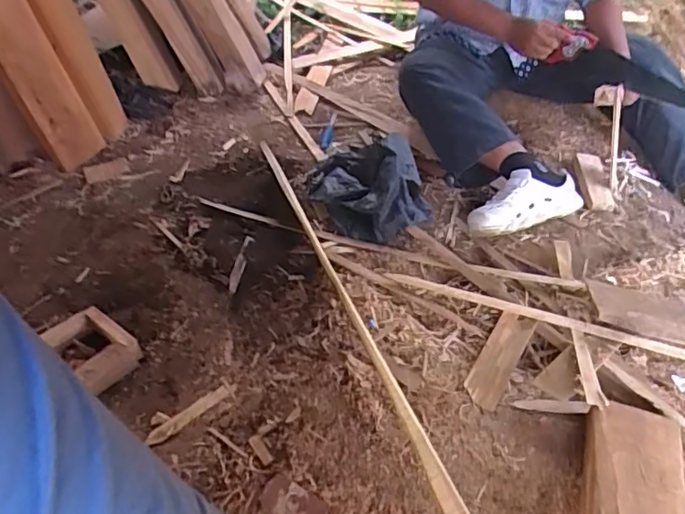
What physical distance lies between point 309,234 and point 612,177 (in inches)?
29.60

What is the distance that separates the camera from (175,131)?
1.54 m

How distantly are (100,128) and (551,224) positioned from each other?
1114 mm

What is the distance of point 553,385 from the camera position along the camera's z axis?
848mm

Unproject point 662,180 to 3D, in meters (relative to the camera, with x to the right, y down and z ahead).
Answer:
(0.817, -0.195, 1.415)

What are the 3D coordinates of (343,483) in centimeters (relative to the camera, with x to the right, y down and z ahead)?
(0.2, 30.6, 76.6)

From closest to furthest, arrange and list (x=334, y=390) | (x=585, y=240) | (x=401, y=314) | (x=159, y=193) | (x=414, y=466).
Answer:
(x=414, y=466) < (x=334, y=390) < (x=401, y=314) < (x=585, y=240) < (x=159, y=193)

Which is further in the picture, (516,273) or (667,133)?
(667,133)

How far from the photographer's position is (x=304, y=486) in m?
0.76

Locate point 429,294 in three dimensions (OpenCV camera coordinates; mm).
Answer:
(157, 68, 1016)

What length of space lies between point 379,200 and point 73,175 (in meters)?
0.74

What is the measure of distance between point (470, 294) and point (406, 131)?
0.71m

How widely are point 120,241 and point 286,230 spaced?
1.087ft

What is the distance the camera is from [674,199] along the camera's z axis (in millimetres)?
1345

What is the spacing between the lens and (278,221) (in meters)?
1.20

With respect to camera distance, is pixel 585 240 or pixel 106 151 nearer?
pixel 585 240

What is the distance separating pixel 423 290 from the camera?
102.0 centimetres

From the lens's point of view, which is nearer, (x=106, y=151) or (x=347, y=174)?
(x=347, y=174)

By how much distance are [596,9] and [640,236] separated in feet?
2.34

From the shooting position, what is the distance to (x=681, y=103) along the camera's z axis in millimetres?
1258

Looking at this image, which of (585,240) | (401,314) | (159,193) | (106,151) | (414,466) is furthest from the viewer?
(106,151)

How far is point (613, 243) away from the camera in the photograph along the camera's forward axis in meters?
1.15

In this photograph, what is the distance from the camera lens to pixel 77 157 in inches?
54.67
